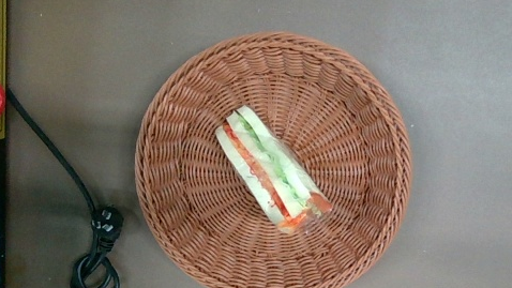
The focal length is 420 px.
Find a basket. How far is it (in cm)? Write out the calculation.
Position in the image: (318, 100)
Endpoints: (136, 168), (410, 168)
Span in the image = 410 - 136 = 274 px
Real span ≈ 28.9 cm
Distance = focal length × real span / span in the image = 420 × 28.9 / 274 = 44.3 cm
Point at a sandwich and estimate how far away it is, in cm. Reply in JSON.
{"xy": [287, 196], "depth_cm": 37.6}
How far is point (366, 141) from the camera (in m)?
0.47
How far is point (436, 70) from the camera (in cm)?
46.1
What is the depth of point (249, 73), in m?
0.45
